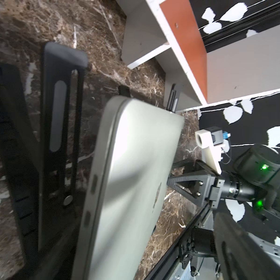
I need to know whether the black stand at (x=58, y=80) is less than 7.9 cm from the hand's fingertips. Nope.
